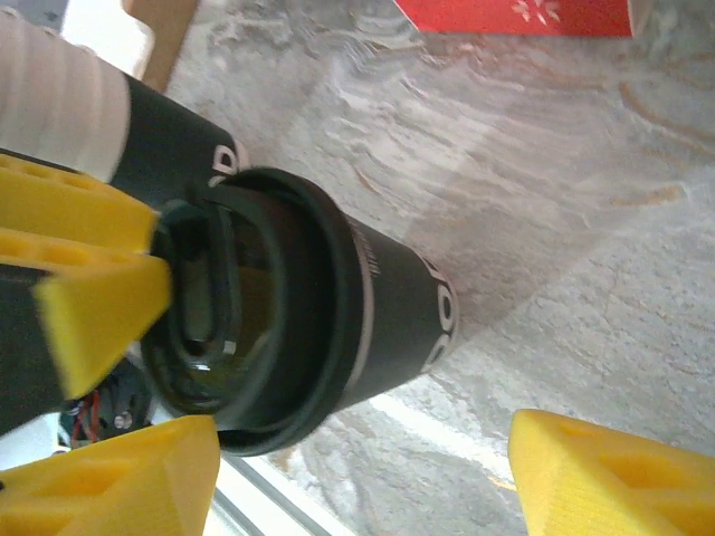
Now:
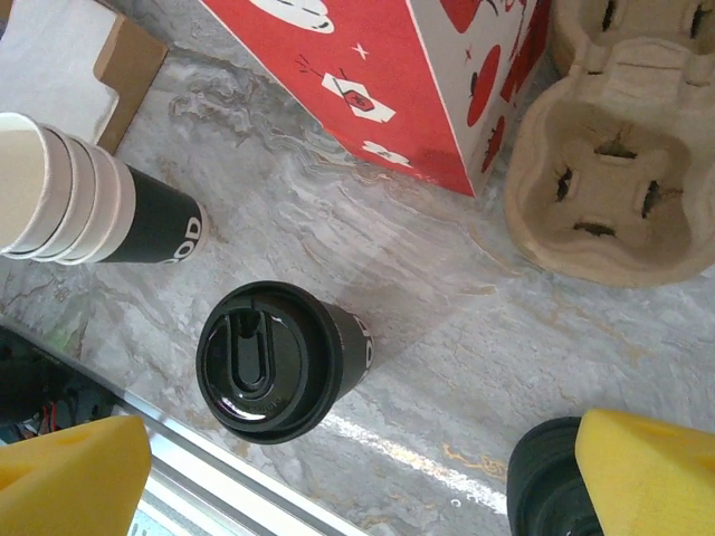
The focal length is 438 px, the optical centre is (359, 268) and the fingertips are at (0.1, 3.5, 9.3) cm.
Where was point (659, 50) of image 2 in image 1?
out of view
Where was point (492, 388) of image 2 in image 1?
[688, 375]
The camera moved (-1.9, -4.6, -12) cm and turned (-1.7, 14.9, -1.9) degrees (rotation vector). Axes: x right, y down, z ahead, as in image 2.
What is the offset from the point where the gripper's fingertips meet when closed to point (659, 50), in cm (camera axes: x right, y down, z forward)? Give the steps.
In image 1: out of view, so can't triangulate
Depth ≈ 22.4 cm
Right of the camera ≈ 15.6 cm
Down from the camera ≈ -11.3 cm
Offset = (right, down, depth) − fingertips = (15.6, -11.3, 22.4) − (0.1, 3.5, 9.3) = (15.5, -14.8, 13.1) cm
Would closing now pinch that exact spot? no
